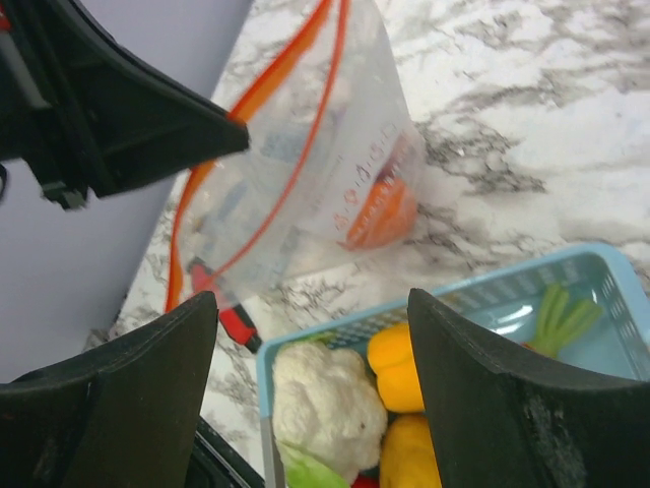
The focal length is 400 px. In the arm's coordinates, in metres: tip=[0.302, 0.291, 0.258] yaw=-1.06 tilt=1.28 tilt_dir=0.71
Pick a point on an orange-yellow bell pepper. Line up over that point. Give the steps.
Orange-yellow bell pepper: pixel (391, 360)
Where the gripper would land: (477, 348)
Gap right in the image ≈ -0.049 m
Gap up in the image ≈ -0.010 m
Image right, in the arm's axes = (cos(yaw), sin(yaw)) = (cos(-1.06), sin(-1.06)) = (0.489, -0.872)
Image up, in the arm's axes = (-sin(yaw), cos(yaw)) = (0.872, 0.489)
Move = gap right × image right + gap up × image up = -0.049 × (0.489, -0.872) + (-0.010) × (0.872, 0.489) = (-0.033, 0.038) m
New position = tip + move = (0.302, 0.291) + (-0.033, 0.038) = (0.269, 0.329) m
Length of the move = √((-0.033)² + 0.038²) = 0.050 m
Already lined up (within 0.02 m)? 0.050 ≥ 0.02, so no
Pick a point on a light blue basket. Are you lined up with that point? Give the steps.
Light blue basket: pixel (502, 299)
Where the gripper would land: (477, 348)
Gap right in the image ≈ 0.031 m
Gap up in the image ≈ 0.034 m
Image right, in the arm's axes = (cos(yaw), sin(yaw)) = (cos(-1.06), sin(-1.06)) = (0.489, -0.872)
Image up, in the arm's axes = (-sin(yaw), cos(yaw)) = (0.872, 0.489)
Move = gap right × image right + gap up × image up = 0.031 × (0.489, -0.872) + 0.034 × (0.872, 0.489) = (0.045, -0.010) m
New position = tip + move = (0.302, 0.291) + (0.045, -0.010) = (0.347, 0.281) m
Length of the move = √(0.045² + (-0.010)²) = 0.046 m
Lined up (within 0.02 m)? 0.046 ≥ 0.02, so no
